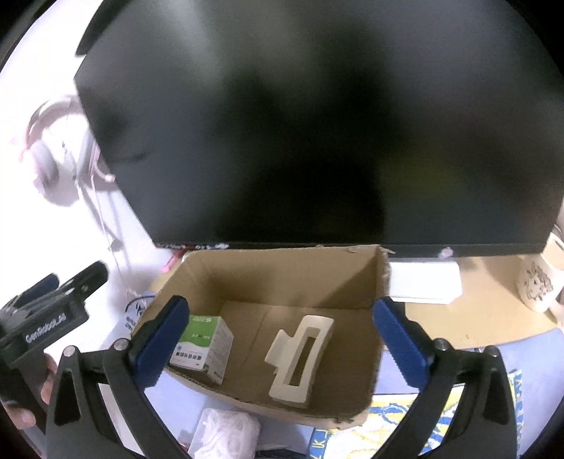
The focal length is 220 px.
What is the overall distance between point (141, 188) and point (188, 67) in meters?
0.191

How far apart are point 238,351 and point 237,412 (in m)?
0.094

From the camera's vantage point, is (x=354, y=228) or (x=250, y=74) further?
(x=354, y=228)

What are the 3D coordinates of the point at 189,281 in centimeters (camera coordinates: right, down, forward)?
(-12.0, 6.1, 26.2)

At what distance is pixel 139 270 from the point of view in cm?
42.3

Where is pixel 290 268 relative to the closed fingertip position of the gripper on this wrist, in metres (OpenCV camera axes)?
(0.010, 0.001, 0.109)

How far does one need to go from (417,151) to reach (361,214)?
76 mm

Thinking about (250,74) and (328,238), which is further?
(328,238)

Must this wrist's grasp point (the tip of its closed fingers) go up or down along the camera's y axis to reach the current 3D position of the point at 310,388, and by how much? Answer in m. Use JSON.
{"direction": "down", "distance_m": 0.109}

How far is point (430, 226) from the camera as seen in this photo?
0.540 ft

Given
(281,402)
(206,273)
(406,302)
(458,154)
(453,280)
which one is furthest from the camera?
(206,273)

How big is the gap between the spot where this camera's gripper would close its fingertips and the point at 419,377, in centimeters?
9.1

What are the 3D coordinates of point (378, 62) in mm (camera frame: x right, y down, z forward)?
(64, -112, 98)

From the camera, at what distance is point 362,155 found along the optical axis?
14.9 centimetres

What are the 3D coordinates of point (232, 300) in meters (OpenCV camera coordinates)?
(-0.075, 0.101, 0.321)

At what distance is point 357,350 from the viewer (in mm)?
208

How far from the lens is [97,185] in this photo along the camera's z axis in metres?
0.326

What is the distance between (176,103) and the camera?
161mm

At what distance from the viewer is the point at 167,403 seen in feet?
0.616

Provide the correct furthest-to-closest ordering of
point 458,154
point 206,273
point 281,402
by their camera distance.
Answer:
point 206,273 → point 281,402 → point 458,154

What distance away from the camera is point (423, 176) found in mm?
140

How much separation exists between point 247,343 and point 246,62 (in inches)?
11.72

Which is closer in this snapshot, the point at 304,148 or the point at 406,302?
the point at 304,148

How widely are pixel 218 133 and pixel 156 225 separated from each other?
212 mm

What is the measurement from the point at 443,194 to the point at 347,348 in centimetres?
18.6

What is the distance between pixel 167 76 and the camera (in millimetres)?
141

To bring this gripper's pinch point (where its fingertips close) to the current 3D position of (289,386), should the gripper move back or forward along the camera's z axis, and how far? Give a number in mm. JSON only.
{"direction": "forward", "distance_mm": 36}
